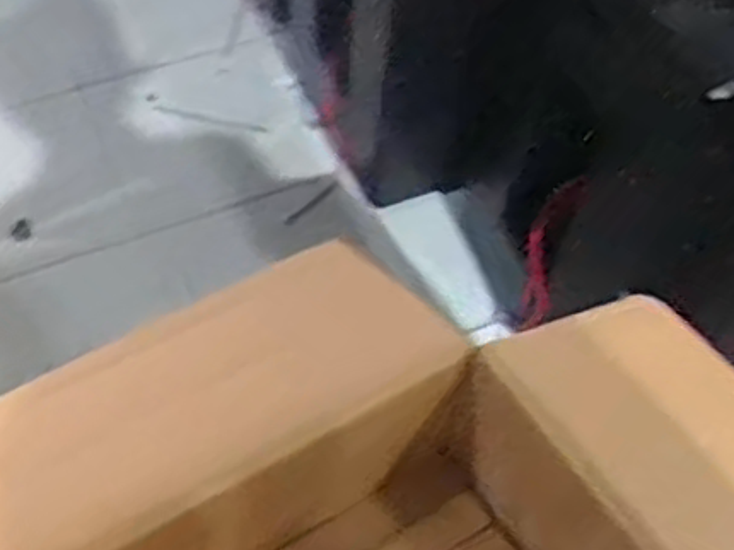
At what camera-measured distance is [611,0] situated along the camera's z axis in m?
1.341

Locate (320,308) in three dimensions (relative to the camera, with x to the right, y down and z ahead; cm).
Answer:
(-4.2, 2.9, 85.2)

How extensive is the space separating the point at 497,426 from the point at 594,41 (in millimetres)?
787

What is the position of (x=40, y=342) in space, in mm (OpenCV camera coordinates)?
(-541, 111, 1597)

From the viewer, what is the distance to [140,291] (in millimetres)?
1564

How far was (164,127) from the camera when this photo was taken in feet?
6.038

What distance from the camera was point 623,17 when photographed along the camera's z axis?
4.471 ft

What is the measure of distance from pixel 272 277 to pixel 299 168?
1.016 m

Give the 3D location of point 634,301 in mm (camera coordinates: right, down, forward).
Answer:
(217, 22, 826)

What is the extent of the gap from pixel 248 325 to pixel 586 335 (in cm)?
28.1

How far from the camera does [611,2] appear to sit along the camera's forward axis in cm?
134.1

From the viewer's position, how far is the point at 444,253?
165.4 centimetres

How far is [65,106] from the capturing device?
176.8cm

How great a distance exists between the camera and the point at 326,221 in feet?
5.911

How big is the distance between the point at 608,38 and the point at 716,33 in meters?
0.141

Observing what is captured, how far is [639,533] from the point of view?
26.63 inches

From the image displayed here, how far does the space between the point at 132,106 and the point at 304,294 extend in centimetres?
111.9
